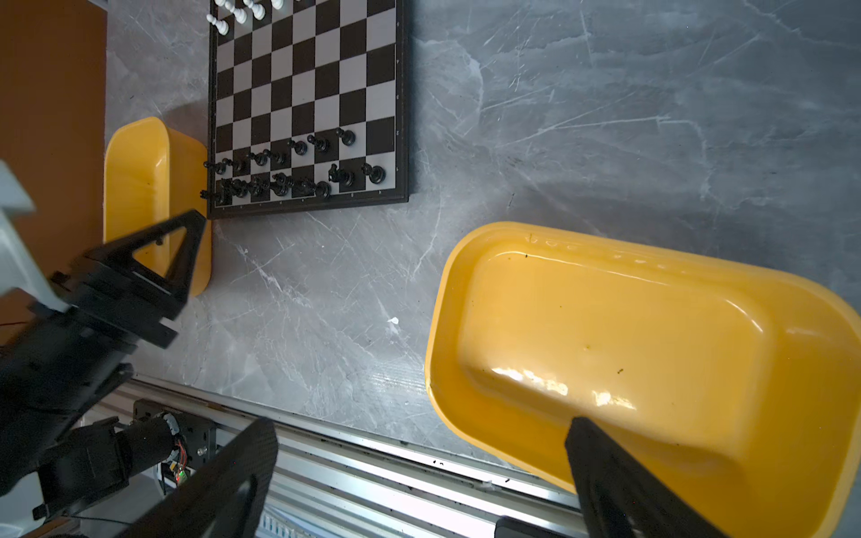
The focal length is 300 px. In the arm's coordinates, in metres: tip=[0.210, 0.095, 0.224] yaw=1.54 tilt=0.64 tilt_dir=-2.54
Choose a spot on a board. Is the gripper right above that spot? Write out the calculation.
Board: at (306, 70)
Where the gripper would land: (505, 324)
Gap right in the image ≈ -0.227 m
Gap up in the image ≈ 0.275 m
Image right, in the arm's axes = (cos(yaw), sin(yaw)) = (cos(1.54), sin(1.54)) = (0.031, 1.000)
Image up, in the arm's axes = (-sin(yaw), cos(yaw)) = (-1.000, 0.031)
Move = gap right · image right + gap up · image up = -0.227 · (0.031, 1.000) + 0.275 · (-1.000, 0.031) = (-0.282, -0.218) m
New position = tip + move = (0.210, 0.095) + (-0.282, -0.218) = (-0.072, -0.123) m
Length of the move = √((-0.282)² + (-0.218)²) = 0.356 m
Lined up (within 0.02 m)? 0.356 ≥ 0.02, so no
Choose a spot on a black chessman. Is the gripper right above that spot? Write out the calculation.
Black chessman: at (321, 144)
Where the gripper would land: (505, 324)
Gap right in the image ≈ -0.202 m
Gap up in the image ≈ 0.185 m
Image right, in the arm's axes = (cos(yaw), sin(yaw)) = (cos(1.54), sin(1.54)) = (0.031, 1.000)
Image up, in the arm's axes = (-sin(yaw), cos(yaw)) = (-1.000, 0.031)
Move = gap right · image right + gap up · image up = -0.202 · (0.031, 1.000) + 0.185 · (-1.000, 0.031) = (-0.191, -0.196) m
New position = tip + move = (0.210, 0.095) + (-0.191, -0.196) = (0.019, -0.101) m
Length of the move = √((-0.191)² + (-0.196)²) = 0.274 m
Lined up (within 0.02 m)? 0.274 ≥ 0.02, so no
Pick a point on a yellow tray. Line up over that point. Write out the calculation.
Yellow tray: at (704, 353)
Where the gripper would land: (505, 324)
Gap right in the image ≈ 0.147 m
Gap up in the image ≈ -0.013 m
Image right, in the arm's axes = (cos(yaw), sin(yaw)) = (cos(1.54), sin(1.54)) = (0.031, 1.000)
Image up, in the arm's axes = (-sin(yaw), cos(yaw)) = (-1.000, 0.031)
Move = gap right · image right + gap up · image up = 0.147 · (0.031, 1.000) + (-0.013) · (-1.000, 0.031) = (0.018, 0.147) m
New position = tip + move = (0.210, 0.095) + (0.018, 0.147) = (0.228, 0.242) m
Length of the move = √(0.018² + 0.147²) = 0.148 m
Lined up before the move (within 0.02 m)? 0.148 ≥ 0.02, so no
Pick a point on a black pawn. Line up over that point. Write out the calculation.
Black pawn: at (348, 137)
Where the gripper would land: (505, 324)
Gap right in the image ≈ -0.163 m
Gap up in the image ≈ 0.186 m
Image right, in the arm's axes = (cos(yaw), sin(yaw)) = (cos(1.54), sin(1.54)) = (0.031, 1.000)
Image up, in the arm's axes = (-sin(yaw), cos(yaw)) = (-1.000, 0.031)
Move = gap right · image right + gap up · image up = -0.163 · (0.031, 1.000) + 0.186 · (-1.000, 0.031) = (-0.191, -0.157) m
New position = tip + move = (0.210, 0.095) + (-0.191, -0.157) = (0.019, -0.062) m
Length of the move = √((-0.191)² + (-0.157)²) = 0.247 m
Lined up before the move (within 0.02 m)? 0.247 ≥ 0.02, so no
